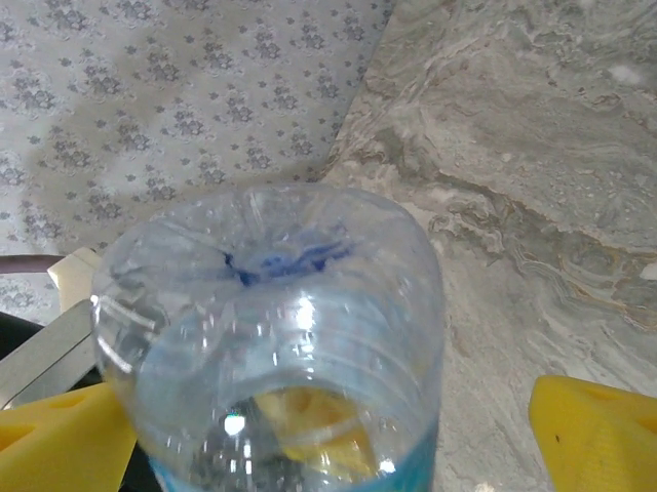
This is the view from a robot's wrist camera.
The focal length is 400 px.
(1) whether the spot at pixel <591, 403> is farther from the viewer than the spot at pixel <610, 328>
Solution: No
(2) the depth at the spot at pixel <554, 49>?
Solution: 404 millimetres
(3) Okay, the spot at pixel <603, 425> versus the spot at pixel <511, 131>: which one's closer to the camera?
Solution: The spot at pixel <603, 425>
